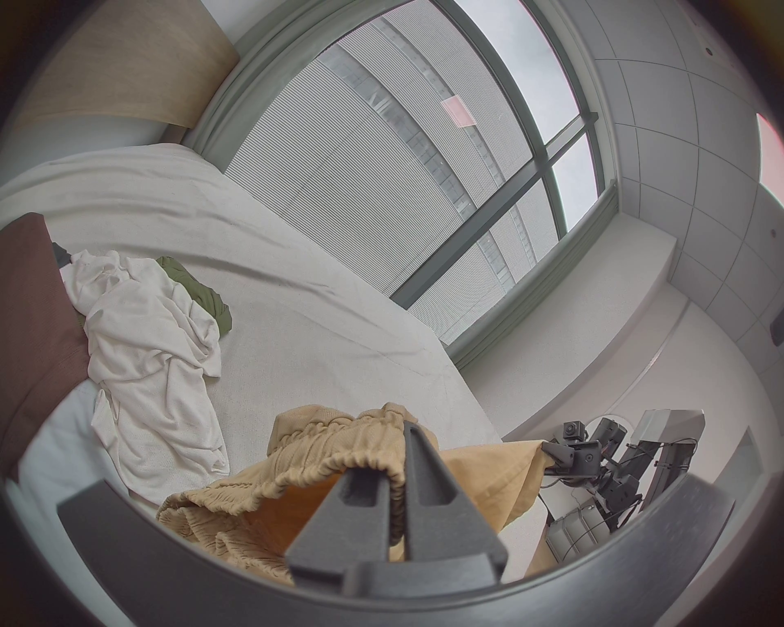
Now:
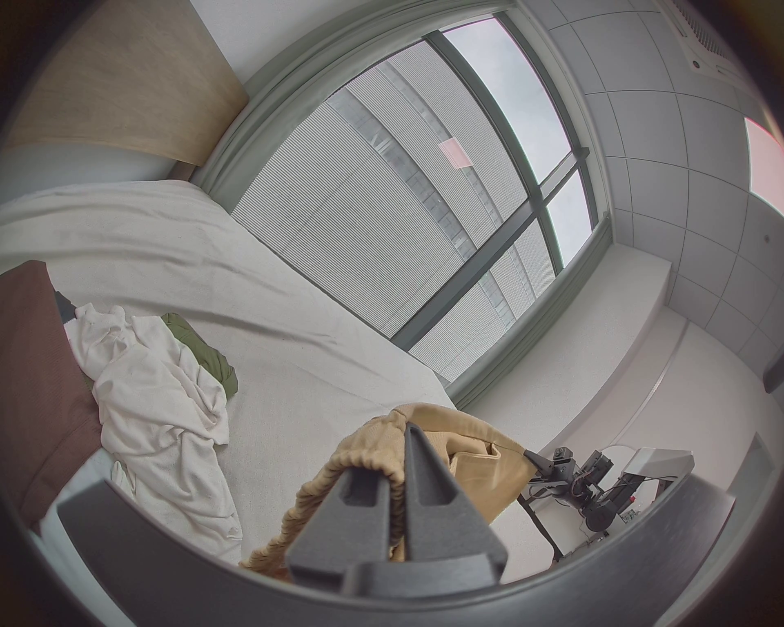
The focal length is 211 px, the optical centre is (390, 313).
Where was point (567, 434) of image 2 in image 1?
[563, 399]
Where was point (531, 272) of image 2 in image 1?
[533, 234]
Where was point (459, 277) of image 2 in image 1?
[459, 236]
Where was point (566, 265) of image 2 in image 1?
[570, 230]
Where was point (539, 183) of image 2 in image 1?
[545, 143]
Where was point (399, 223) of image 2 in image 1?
[398, 178]
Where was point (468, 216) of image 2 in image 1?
[470, 177]
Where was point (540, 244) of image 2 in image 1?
[544, 205]
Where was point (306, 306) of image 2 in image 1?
[303, 259]
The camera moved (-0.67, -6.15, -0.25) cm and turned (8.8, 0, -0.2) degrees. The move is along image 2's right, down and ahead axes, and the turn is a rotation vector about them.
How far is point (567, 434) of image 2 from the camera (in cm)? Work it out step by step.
Match in image 1: (563, 399)
Lens distortion: too large to triangulate
Estimated depth ≈ 141.0 cm
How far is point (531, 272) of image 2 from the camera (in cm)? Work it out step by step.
Match in image 1: (533, 234)
Lens distortion: too large to triangulate
Estimated depth ≈ 158.4 cm
